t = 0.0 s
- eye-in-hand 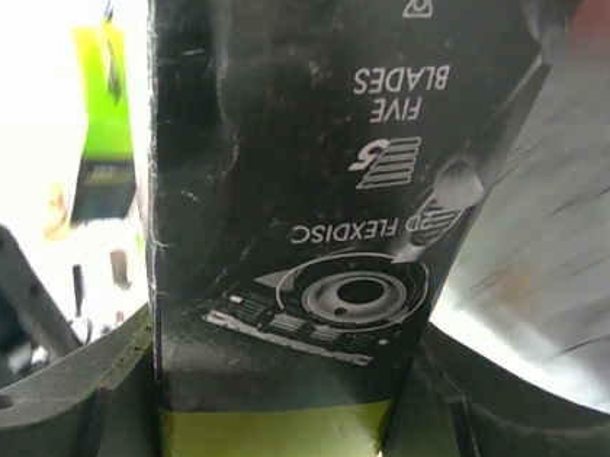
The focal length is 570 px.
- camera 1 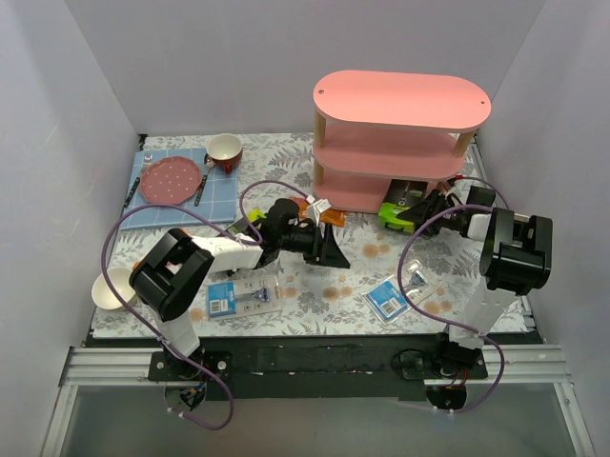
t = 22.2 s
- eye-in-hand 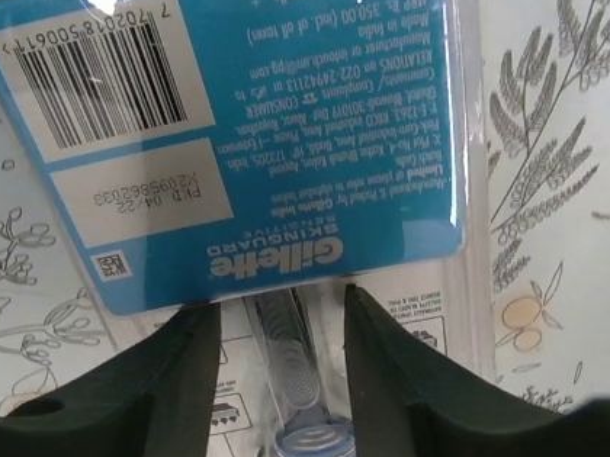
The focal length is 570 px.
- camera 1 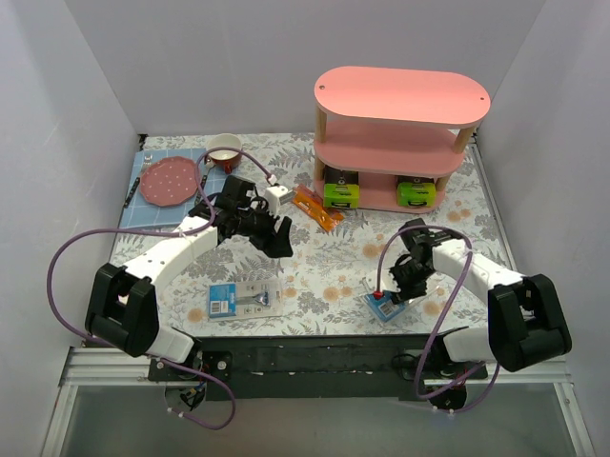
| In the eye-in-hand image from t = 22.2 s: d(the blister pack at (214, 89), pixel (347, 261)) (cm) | 4.6 |
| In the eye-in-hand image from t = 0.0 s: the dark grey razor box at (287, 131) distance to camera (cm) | 6.7 |
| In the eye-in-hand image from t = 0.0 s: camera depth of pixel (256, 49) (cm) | 6.0 |
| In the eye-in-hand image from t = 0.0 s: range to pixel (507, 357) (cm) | 16.3 |
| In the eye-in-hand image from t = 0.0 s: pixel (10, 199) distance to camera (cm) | 85.3 |
